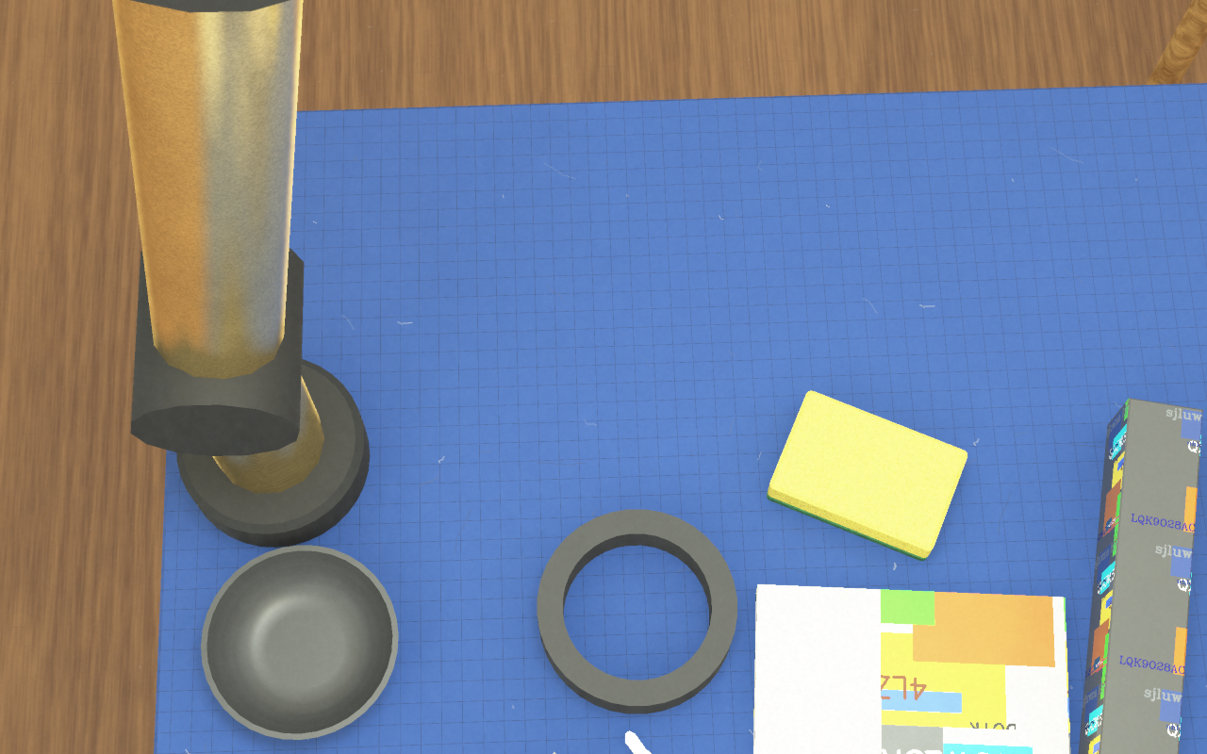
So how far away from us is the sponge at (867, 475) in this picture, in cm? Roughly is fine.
Around 101 cm
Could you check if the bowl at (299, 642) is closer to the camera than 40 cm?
Nope
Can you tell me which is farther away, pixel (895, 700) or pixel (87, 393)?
Pixel (87, 393)
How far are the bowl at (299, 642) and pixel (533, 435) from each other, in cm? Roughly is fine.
Around 16 cm
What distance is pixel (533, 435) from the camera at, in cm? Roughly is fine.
Around 104 cm
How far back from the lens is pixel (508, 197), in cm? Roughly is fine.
Around 109 cm
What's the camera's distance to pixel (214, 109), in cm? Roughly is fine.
Around 60 cm
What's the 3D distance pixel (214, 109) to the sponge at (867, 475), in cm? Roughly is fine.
Around 50 cm
